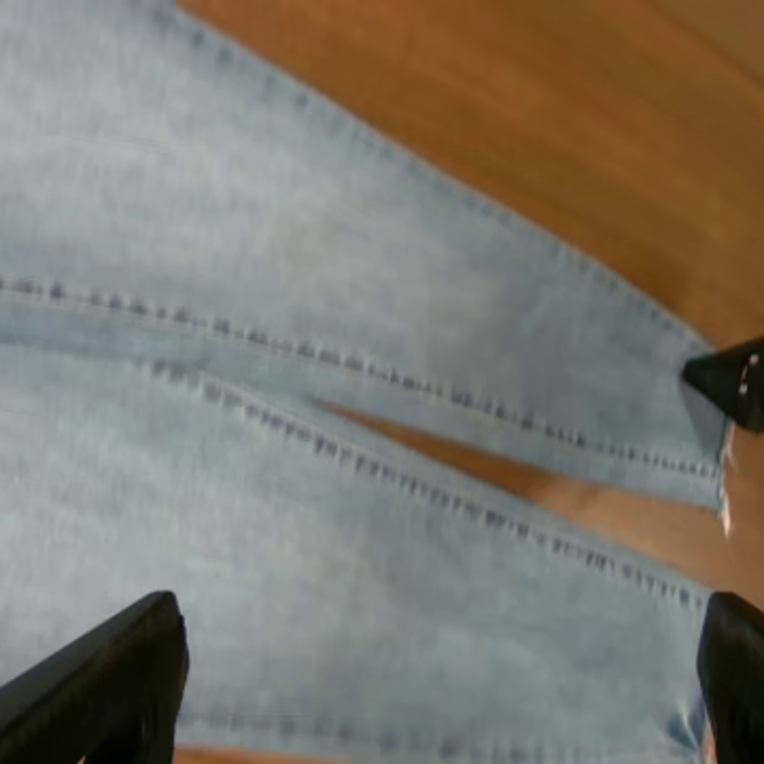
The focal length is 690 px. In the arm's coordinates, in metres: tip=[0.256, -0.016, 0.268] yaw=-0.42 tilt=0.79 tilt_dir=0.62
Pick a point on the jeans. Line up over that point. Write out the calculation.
Jeans: at (115, 257)
Going straight down, the gripper lands at: (188, 548)
Error right in the image ≈ -0.047 m
Error up in the image ≈ 0.145 m
Image right, in the arm's axes = (cos(yaw), sin(yaw)) = (cos(-0.42), sin(-0.42)) = (0.913, -0.408)
Image up, in the arm's axes = (-sin(yaw), cos(yaw)) = (0.408, 0.913)
Move = error right · image right + error up · image up = -0.047 · (0.913, -0.408) + 0.145 · (0.408, 0.913) = (0.016, 0.152) m
New position = tip + move = (0.256, -0.016) + (0.016, 0.152) = (0.272, 0.136) m
Length of the move = √(0.016² + 0.152²) = 0.153 m
Lined up before the move (within 0.02 m)? 0.153 ≥ 0.02, so no
